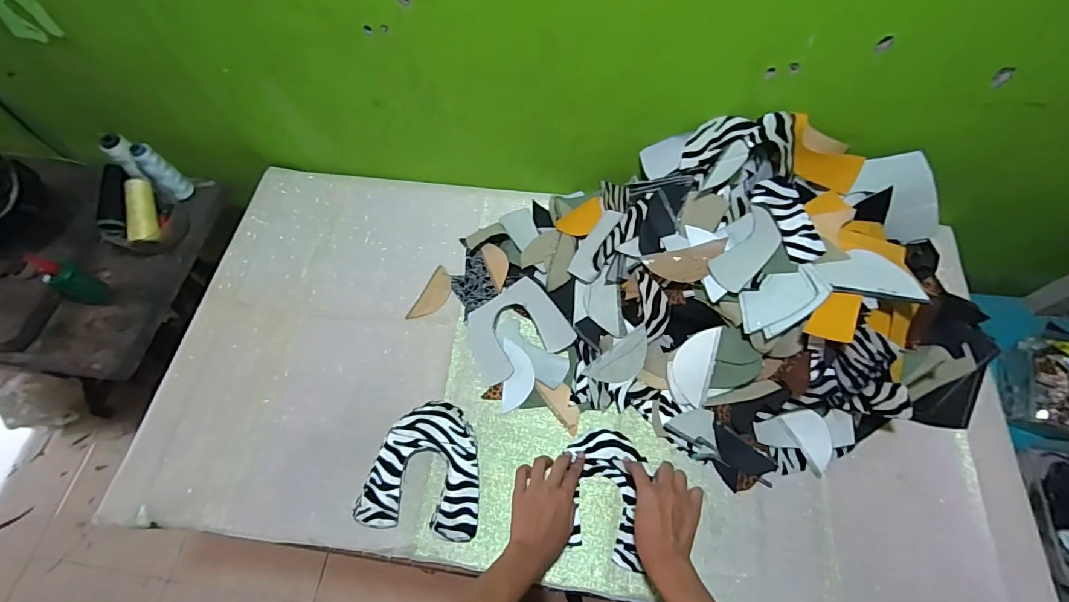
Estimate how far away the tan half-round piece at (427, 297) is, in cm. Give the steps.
Edge pixels: (444, 266), (410, 319)
Physical size ≈ 10.2 cm
Apparent size = √((444 − 410)² + (319 − 266)²) = 63 px
Focal length ≈ 470 px
Distance = focal length × physical size ÷ apparent size = 470 × 10.2 ÷ 63 = 76.1 cm
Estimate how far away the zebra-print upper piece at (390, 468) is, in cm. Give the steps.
Edge pixels: (445, 401), (445, 540)
Physical size ≈ 18.9 cm
Apparent size = 540 − 401 = 139 px
Distance = focal length × physical size ÷ apparent size = 470 × 18.9 ÷ 139 = 63.9 cm
